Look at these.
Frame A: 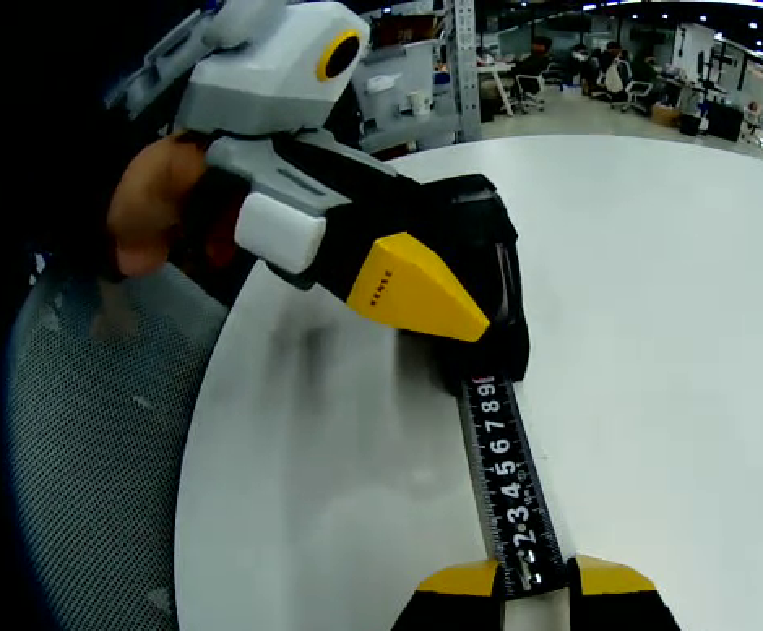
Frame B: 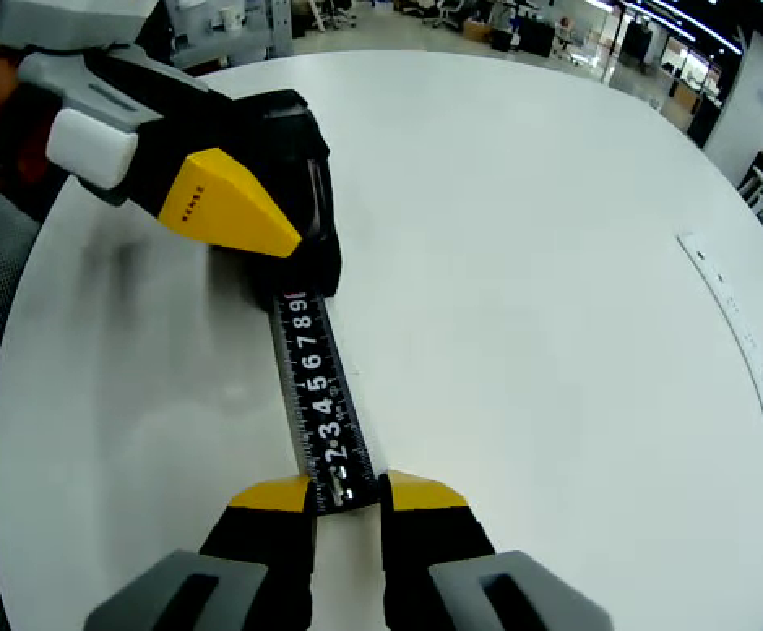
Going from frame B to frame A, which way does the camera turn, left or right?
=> Left.
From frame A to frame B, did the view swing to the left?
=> No.
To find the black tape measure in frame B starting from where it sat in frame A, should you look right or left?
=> Left.
